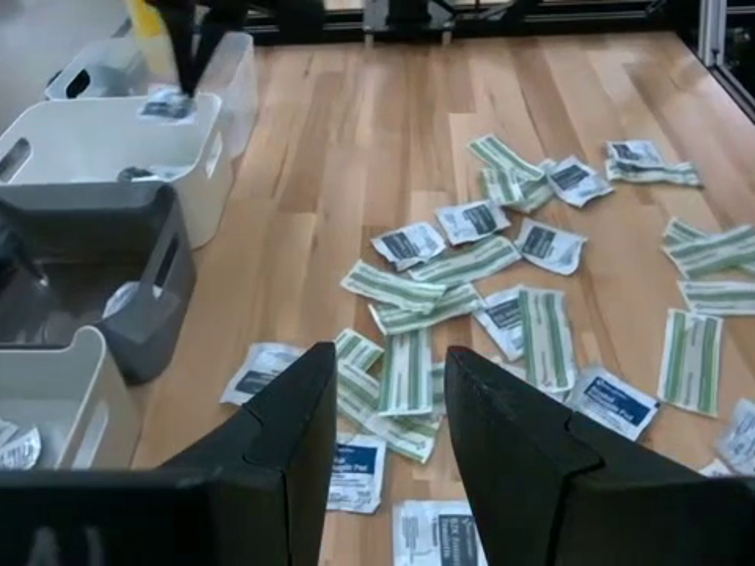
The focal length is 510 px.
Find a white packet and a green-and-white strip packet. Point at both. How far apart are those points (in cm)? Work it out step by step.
White packet: pixel (360, 448), depth ≈ 31.7 cm
Green-and-white strip packet: pixel (718, 297), depth ≈ 37.8 cm
Gap in the image plane ≈ 28.5 cm
Depth gap = 37.8 - 31.7 = 6.1 cm
Straight-line distance = √(gap in the image plane² + depth gap²) = √(28.5² + 6.1²) = 29.1 cm
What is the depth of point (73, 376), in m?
0.326
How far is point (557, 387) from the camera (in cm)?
33.6
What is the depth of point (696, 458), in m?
0.300
